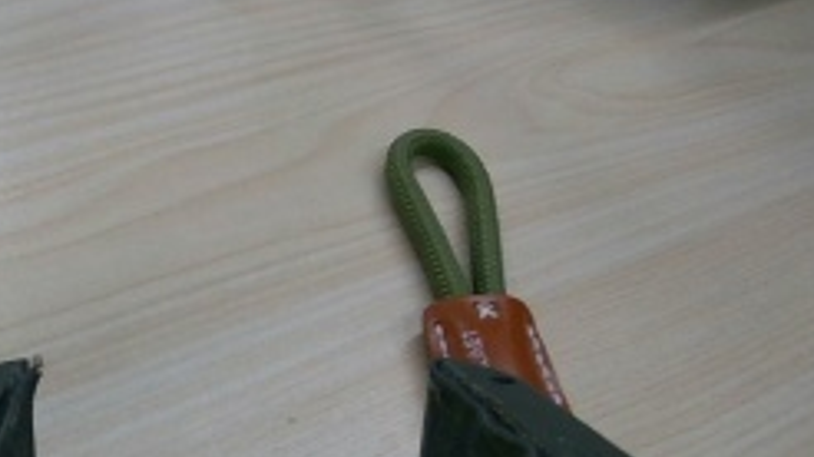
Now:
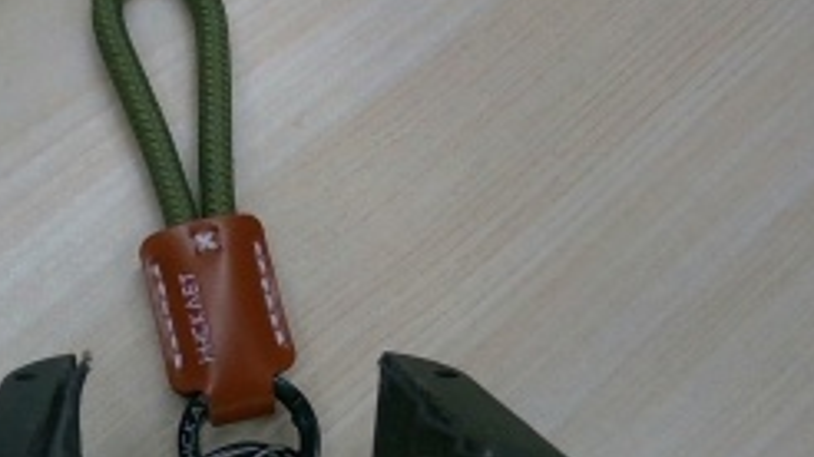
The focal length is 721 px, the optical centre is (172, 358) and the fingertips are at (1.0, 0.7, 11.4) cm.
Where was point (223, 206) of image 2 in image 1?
[493, 290]
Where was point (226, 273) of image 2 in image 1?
[508, 338]
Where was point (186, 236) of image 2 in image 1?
[469, 304]
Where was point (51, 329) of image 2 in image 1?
[327, 368]
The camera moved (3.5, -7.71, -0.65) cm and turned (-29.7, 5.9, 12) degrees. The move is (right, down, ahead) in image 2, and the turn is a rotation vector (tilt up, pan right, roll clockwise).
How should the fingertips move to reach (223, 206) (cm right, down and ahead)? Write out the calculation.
Same point in image 1: (493, 290)
Lens distortion: small
Without the rotation = (493, 290) rotated by (29.7, -5.9, -12) degrees = (402, -211)
Parallax in y = -211 − 206 = -417 px
Pixels from centre = -211 − 358 = -569 px
Depth = (focal length × move down − pixels from centre × move ahead) / parallax = (721 × (-7.71) − (-569) × (-0.65)) / (-417) = (-5558.91 − 369.85) / (-417) = -5928.76 / (-417) = 14.2 cm
Right of the camera = (x − centre x) × depth / focal length = (223 − 172) × 14.2 / 721 = 1.0 cm
Down from the camera = (y − centre y) × depth / focal length = (206 − 358) × 14.2 / 721 = -3.0 cm
Offset = (right, down, depth) − fingertips = (1.0, -3.0, 14.2) − (1.0, 0.7, 11.4) = (0.0, -3.7, 2.8) cm
Is that point where the fingertips would close? no
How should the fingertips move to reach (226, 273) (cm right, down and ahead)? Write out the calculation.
Same point in image 1: (508, 338)
Lens distortion: small
Without the rotation = (508, 338) rotated by (29.7, -5.9, -12) degrees = (419, -146)
Parallax in y = -146 − 273 = -419 px
Pixels from centre = -146 − 358 = -504 px
Depth = (focal length × move down − pixels from centre × move ahead) / parallax = (721 × (-7.71) − (-504) × (-0.65)) / (-419) = (-5558.91 − 327.6) / (-419) = -5886.51 / (-419) = 14.0 cm
Right of the camera = (x − centre x) × depth / focal length = (226 − 172) × 14.0 / 721 = 1.0 cm
Down from the camera = (y − centre y) × depth / focal length = (273 − 358) × 14.0 / 721 = -1.7 cm
Offset = (right, down, depth) − fingertips = (1.0, -1.7, 14.0) − (1.0, 0.7, 11.4) = (0.0, -2.4, 2.6) cm
Is that point where the fingertips would close? no
